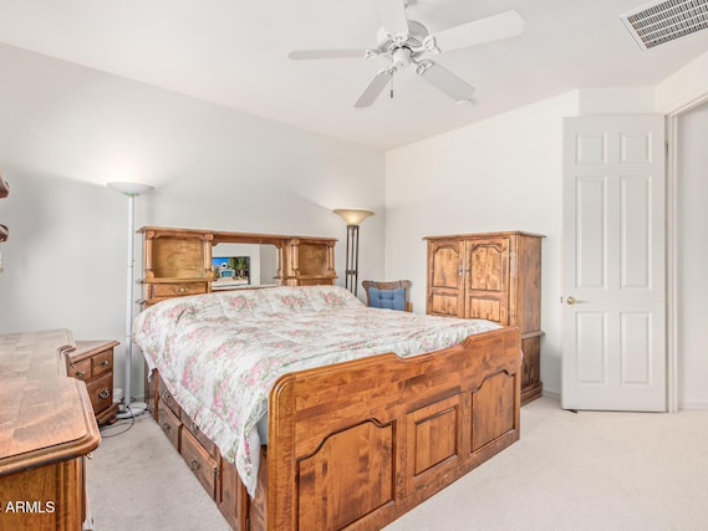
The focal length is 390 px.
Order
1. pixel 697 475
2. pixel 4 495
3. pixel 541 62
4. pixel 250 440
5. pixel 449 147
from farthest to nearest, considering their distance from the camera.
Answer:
pixel 449 147 > pixel 541 62 > pixel 697 475 > pixel 250 440 > pixel 4 495

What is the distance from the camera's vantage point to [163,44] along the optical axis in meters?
2.83

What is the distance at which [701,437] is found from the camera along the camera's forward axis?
8.94ft

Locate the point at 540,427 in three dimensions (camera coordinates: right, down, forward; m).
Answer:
(1.44, 1.25, 2.95)

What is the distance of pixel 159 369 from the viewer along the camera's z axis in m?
2.75

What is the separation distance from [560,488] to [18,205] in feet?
13.5

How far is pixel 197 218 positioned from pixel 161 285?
75 centimetres

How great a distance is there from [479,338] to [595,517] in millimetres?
1016

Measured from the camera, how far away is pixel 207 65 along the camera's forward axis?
3120 mm

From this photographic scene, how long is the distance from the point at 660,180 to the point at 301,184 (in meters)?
3.49

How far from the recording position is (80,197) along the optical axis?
10.6 ft

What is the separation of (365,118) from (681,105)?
9.19 ft

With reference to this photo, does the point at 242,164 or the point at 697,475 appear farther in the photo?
the point at 242,164

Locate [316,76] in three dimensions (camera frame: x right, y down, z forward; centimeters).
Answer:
(-31, -159, 326)

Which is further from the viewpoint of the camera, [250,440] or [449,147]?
[449,147]

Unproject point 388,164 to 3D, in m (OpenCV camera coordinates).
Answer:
(0.49, -1.41, 5.42)

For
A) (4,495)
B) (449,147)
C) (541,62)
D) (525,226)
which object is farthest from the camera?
(449,147)

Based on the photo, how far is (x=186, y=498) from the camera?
2104 millimetres

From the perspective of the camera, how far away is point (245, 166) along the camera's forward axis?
13.5ft

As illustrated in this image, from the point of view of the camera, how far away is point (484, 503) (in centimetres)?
202

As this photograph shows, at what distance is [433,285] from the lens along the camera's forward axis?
427 centimetres

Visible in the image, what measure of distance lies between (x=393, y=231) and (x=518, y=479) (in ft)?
11.7

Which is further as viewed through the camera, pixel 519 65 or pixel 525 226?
pixel 525 226
